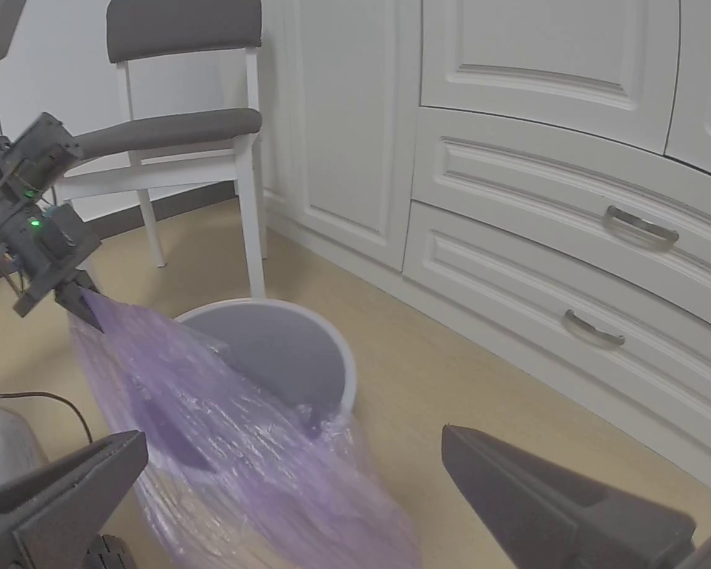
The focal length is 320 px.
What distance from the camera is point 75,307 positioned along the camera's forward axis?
0.761ft

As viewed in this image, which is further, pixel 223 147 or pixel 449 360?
pixel 449 360

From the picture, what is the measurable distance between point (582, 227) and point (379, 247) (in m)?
0.43

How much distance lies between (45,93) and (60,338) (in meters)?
0.83

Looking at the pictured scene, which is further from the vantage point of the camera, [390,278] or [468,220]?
[390,278]

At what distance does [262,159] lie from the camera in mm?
963

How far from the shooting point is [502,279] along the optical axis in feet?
1.91

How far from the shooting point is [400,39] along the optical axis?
509 millimetres

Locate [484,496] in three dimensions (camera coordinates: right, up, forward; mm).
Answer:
(37, -56, 76)

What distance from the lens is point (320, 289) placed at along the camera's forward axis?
2.726 ft

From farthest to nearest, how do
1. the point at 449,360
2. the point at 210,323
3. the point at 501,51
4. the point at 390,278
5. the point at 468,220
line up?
the point at 390,278 > the point at 449,360 > the point at 468,220 > the point at 501,51 > the point at 210,323

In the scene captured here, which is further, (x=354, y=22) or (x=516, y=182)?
(x=354, y=22)

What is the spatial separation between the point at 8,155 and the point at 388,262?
719 millimetres

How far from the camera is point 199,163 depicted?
42.8cm

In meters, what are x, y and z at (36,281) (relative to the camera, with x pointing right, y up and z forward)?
(-0.277, 0.000, 0.195)

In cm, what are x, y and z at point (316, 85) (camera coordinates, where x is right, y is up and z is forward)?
(-7.7, 47.5, 68.9)

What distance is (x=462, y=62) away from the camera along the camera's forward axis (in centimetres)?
46.5

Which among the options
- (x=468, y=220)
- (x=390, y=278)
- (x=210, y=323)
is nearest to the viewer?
(x=210, y=323)

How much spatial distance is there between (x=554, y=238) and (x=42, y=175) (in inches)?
26.15

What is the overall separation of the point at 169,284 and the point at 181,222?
0.48 meters

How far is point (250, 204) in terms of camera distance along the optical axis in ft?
1.59

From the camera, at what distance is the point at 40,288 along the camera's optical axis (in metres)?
0.20

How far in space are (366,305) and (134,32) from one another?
34.52 inches
